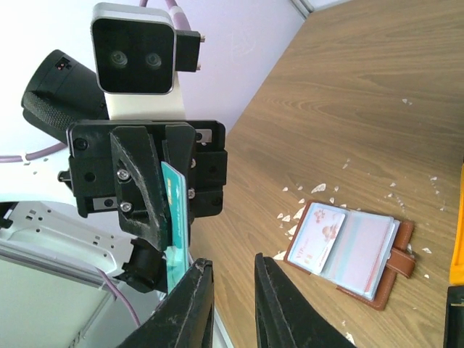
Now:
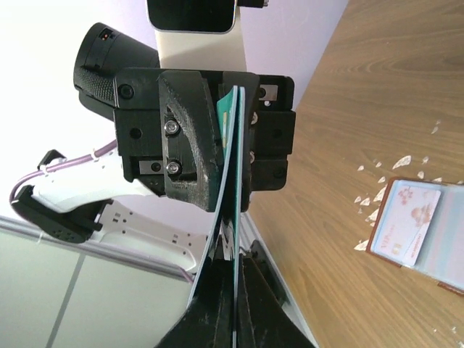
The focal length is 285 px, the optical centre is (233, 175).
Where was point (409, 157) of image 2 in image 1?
[324, 185]
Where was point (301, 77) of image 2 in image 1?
[241, 100]
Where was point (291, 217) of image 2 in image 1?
[217, 227]
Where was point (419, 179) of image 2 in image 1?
[330, 203]
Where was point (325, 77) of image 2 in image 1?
[262, 104]
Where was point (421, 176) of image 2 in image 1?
[332, 201]
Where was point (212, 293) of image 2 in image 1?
on the gripper
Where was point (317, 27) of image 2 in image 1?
[260, 59]
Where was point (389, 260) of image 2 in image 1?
[301, 269]
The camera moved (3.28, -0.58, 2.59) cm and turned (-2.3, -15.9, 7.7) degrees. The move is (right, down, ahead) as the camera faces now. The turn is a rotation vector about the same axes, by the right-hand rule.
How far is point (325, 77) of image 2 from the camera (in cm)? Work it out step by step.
Same point in image 1: (262, 104)
Lens distortion: small
Corrected for the turn = (262, 104) rotated by (2.3, 15.9, -7.7) degrees = (335, 77)
Disparity in x = 335 − 325 = 10 px
Pixels from centre = 335 − 233 = 102 px
Depth = (focal length × move right − pixels from centre × move ahead) ÷ disparity = (285 × 3.28 − 102 × 2.59) ÷ 10 = (934.8 − 264.18) ÷ 10 = 670.62 ÷ 10 = 67.1 cm
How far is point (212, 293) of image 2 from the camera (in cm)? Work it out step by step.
Same point in image 1: it moves with the camera, so can't triangulate
Depth ≈ 6.8 cm
